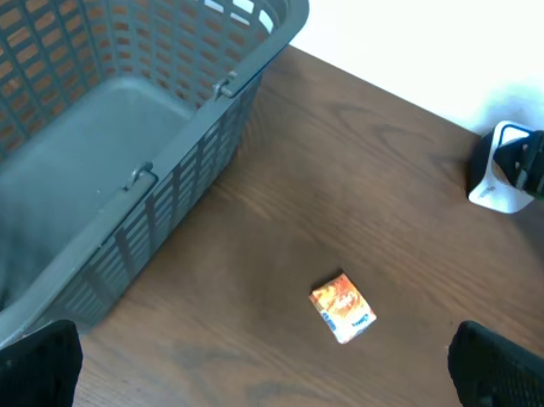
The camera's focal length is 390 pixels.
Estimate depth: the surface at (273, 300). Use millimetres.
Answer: 508 mm
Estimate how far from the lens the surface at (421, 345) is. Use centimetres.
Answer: 52.0 cm
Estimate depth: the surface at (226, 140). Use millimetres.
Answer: 425 mm
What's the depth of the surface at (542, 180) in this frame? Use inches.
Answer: 16.6 in
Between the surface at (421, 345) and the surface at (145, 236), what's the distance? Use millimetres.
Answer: 388 mm
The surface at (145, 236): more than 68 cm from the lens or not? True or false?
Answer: false
